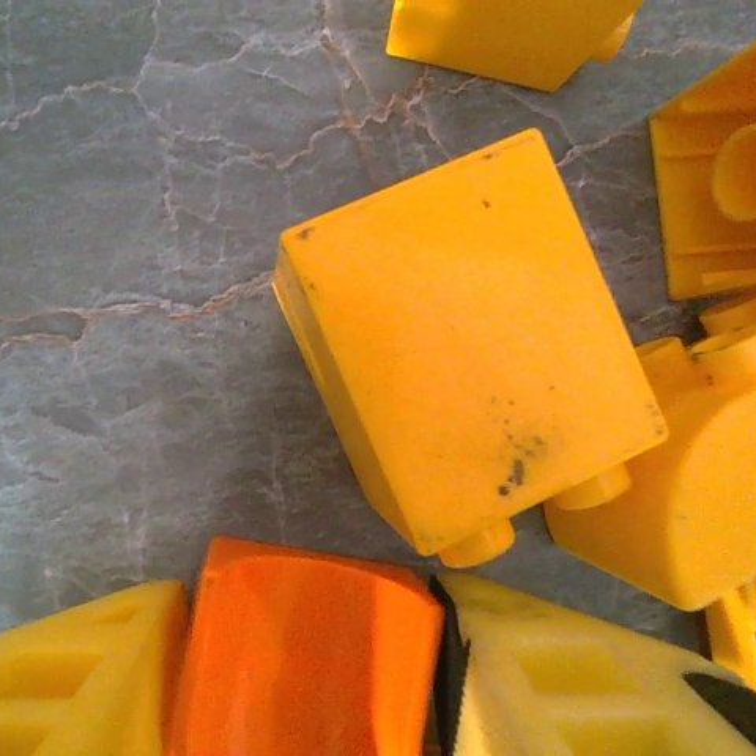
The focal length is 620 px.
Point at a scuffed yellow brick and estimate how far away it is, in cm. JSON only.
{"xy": [465, 337], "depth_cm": 6.7}
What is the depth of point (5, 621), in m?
0.092
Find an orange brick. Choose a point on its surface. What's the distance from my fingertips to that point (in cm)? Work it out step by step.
Where the fingertips would meet: pixel (315, 608), depth ~ 9.4 cm
Orange brick: pixel (307, 616), depth ~ 7.9 cm
Ahead = object depth - fingertip depth = 7.9 - 9.4 = -1.5 cm
Right of the fingertips ~ -0.1 cm
Down from the fingertips ~ -0.4 cm
Straight-line distance = sqrt(ahead**2 + right**2 + down**2) = sqrt((-1.5)**2 + (-0.1)**2 + (-0.4)**2) = 1.6 cm
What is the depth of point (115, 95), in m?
0.096
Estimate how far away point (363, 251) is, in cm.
6.6
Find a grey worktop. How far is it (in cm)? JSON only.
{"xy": [49, 237], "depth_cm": 9.4}
